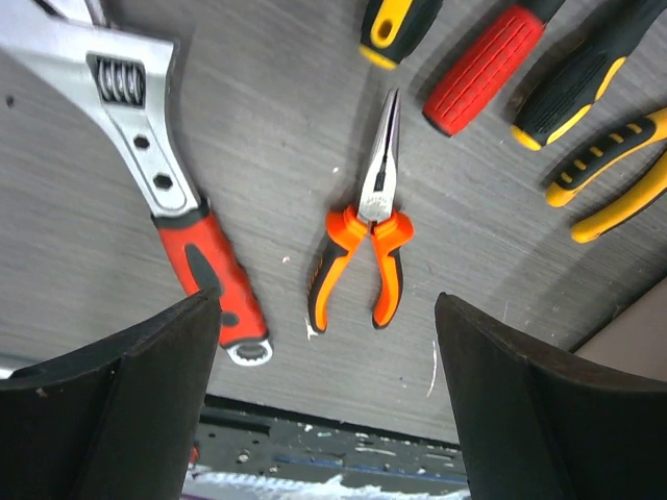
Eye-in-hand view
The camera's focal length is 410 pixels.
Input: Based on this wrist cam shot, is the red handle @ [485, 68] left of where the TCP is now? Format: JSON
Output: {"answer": false}
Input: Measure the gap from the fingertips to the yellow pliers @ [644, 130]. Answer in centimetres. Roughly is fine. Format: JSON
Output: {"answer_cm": 19}
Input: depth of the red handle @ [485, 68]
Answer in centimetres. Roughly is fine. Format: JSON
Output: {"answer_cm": 17}
